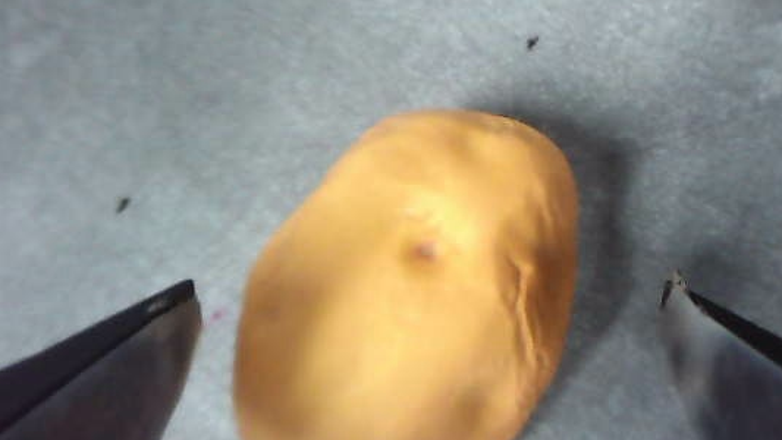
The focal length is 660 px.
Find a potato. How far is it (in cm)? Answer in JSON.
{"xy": [402, 327], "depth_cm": 11.1}
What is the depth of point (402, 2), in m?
0.185
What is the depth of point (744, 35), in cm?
16.6
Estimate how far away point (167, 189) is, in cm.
18.8
